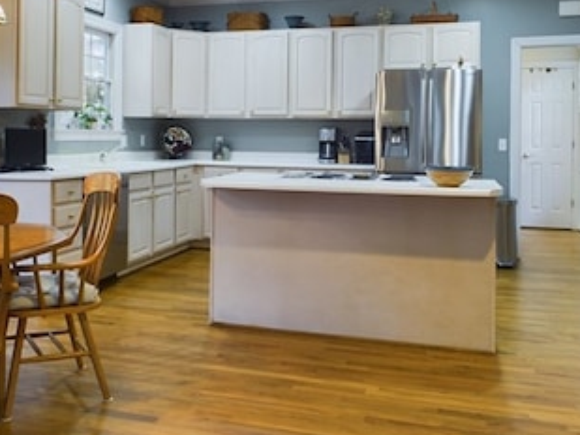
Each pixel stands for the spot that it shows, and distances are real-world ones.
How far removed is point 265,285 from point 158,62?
3.10m

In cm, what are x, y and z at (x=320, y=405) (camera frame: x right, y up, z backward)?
(12, -80, -280)

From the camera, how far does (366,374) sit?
10.4 feet

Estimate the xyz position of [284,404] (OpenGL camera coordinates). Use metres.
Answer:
(-0.03, -0.80, -2.81)

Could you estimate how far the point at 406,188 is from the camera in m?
3.29

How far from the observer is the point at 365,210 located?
3.56 meters

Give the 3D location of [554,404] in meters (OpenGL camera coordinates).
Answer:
(1.15, -0.80, -2.88)

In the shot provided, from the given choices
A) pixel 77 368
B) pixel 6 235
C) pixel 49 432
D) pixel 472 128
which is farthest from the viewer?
pixel 472 128

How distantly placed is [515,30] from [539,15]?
251mm

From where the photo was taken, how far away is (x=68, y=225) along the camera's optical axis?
13.7 ft

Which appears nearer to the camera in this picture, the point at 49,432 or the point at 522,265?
the point at 49,432

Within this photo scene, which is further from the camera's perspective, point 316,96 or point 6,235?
point 316,96

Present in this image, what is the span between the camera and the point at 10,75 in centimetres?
391

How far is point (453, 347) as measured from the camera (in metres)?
3.53

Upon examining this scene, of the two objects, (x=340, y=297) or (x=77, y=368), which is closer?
(x=77, y=368)

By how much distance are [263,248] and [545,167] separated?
562cm

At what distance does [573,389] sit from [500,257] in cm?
260

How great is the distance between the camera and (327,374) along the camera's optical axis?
3.16 meters

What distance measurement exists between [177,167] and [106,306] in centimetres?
184

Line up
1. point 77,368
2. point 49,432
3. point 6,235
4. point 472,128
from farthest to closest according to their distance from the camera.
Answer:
point 472,128, point 77,368, point 49,432, point 6,235

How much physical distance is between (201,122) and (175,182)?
1265 millimetres

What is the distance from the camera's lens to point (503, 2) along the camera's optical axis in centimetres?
575

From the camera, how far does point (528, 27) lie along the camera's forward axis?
225 inches
